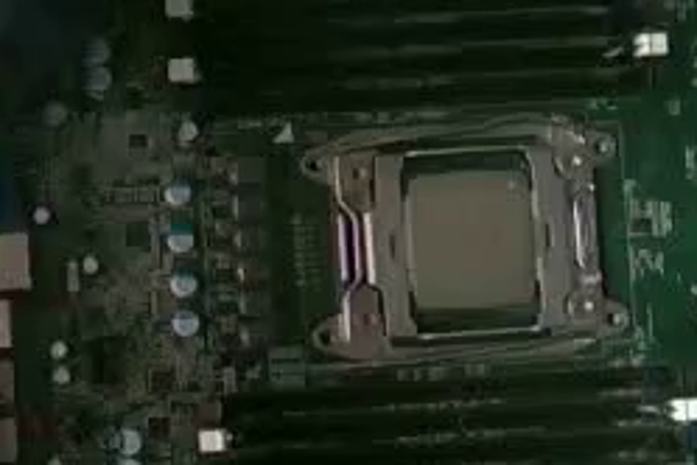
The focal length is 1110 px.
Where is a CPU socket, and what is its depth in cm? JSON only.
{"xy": [463, 219], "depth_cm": 35.3}
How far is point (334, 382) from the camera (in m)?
0.36
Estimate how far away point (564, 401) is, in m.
0.35
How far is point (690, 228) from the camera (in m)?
0.36
